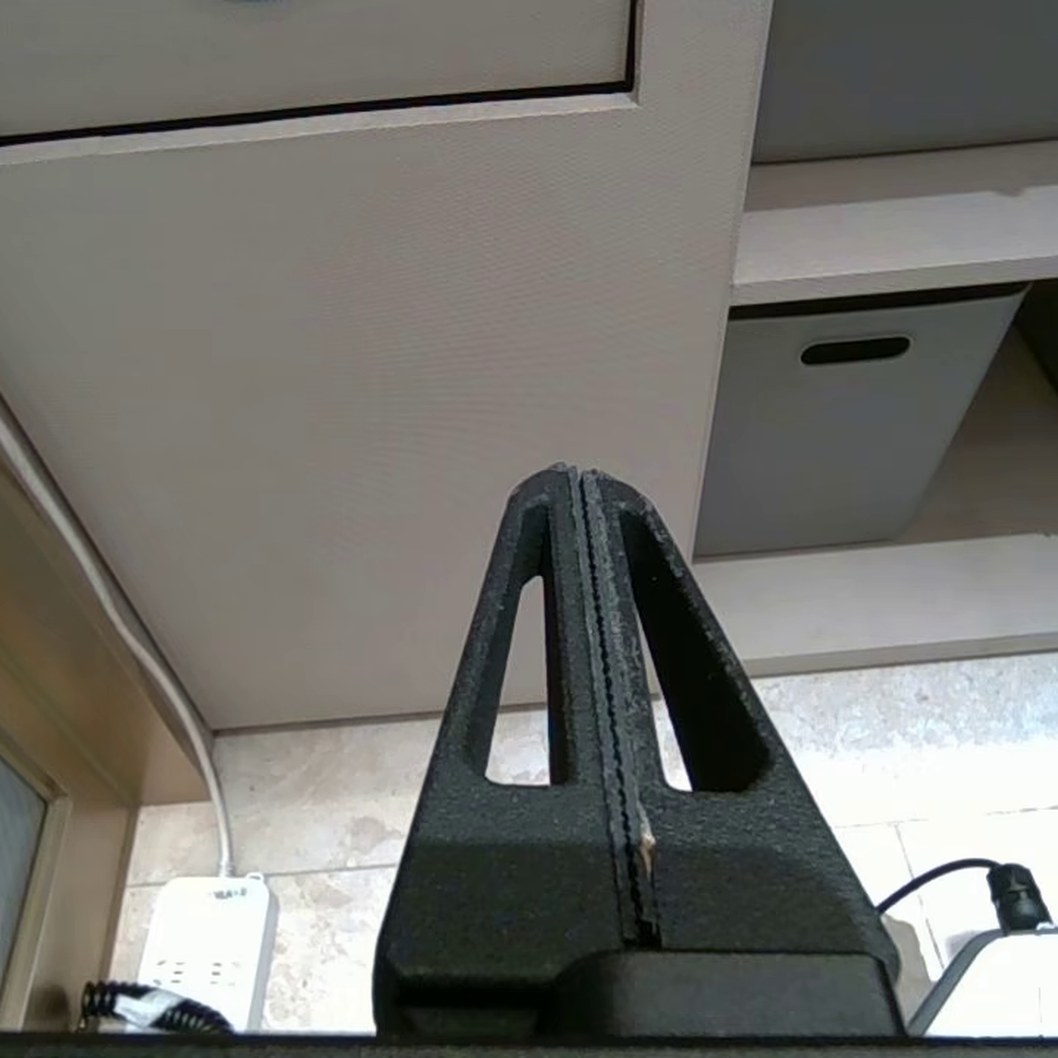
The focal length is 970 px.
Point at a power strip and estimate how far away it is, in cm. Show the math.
Pixel: (216, 913)
Endpoints: (148, 936), (271, 957)
Size in the image = sqrt((271 - 148)^2 + (957 - 936)^2) = 125 px
True size: about 9.4 cm
Depth = focal length * true size / size in the image = 970 * 9.4 / 125 = 72.9 cm
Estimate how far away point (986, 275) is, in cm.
57.1
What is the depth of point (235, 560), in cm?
64.0
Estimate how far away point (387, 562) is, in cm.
65.4
